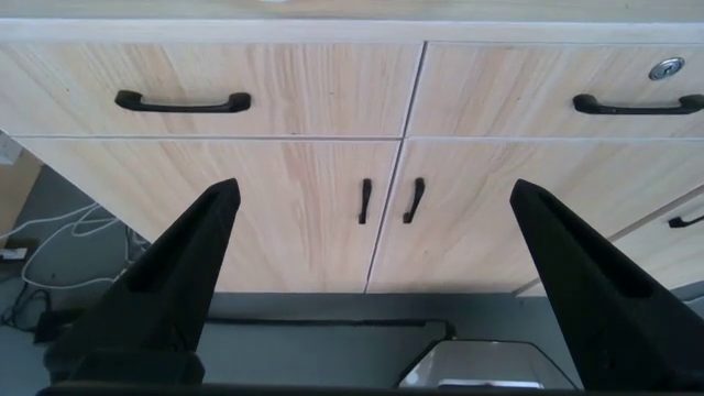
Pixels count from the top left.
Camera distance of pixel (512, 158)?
I'd say 465 millimetres.

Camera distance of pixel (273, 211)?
I'd say 587 millimetres.

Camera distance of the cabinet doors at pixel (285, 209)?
I'd say 579 millimetres.

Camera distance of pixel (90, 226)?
I'd say 1137 millimetres.

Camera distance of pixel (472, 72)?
I'd say 339 millimetres.

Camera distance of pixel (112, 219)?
I'd say 1144 millimetres.

